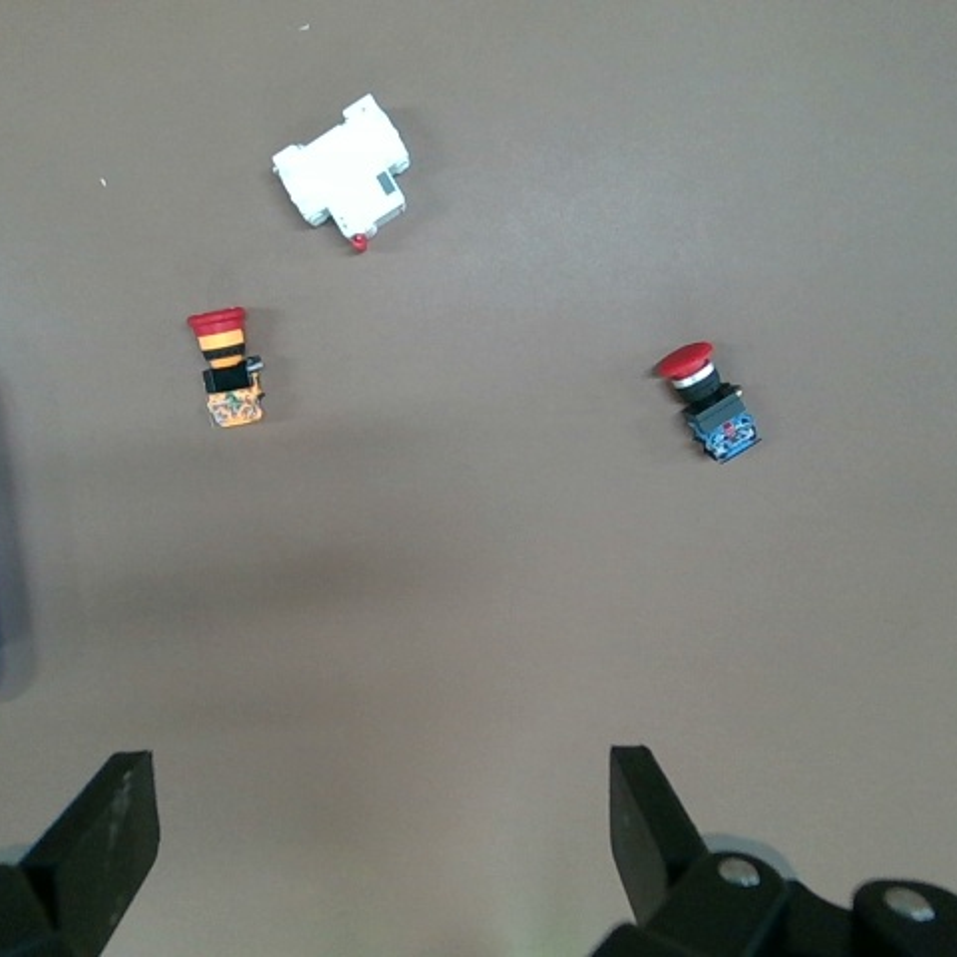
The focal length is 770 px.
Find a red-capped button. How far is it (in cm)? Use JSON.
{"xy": [692, 357], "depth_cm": 50.8}
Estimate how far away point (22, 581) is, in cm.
57.0
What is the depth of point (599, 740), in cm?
59.6
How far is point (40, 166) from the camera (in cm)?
51.0
